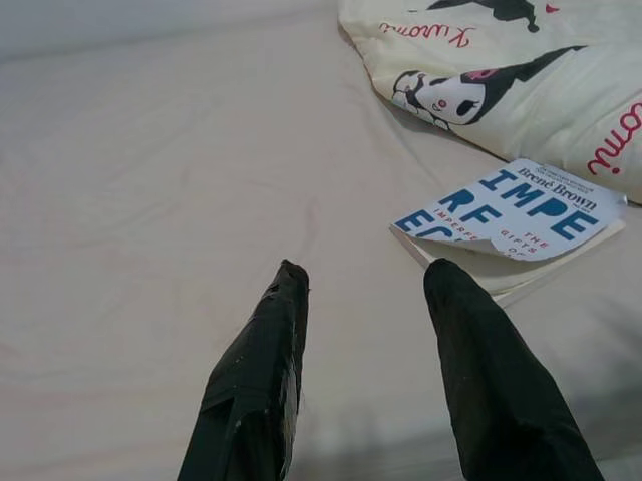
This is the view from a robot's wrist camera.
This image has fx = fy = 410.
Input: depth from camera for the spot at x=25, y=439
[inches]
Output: 14.7 in.
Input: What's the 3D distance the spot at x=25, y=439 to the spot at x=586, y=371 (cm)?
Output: 50.2 cm.
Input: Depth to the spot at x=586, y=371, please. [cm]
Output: 35.2 cm.
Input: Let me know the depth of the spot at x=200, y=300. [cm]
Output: 44.3 cm.
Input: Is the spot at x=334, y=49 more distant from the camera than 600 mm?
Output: Yes.
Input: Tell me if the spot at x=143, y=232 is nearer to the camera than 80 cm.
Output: Yes.
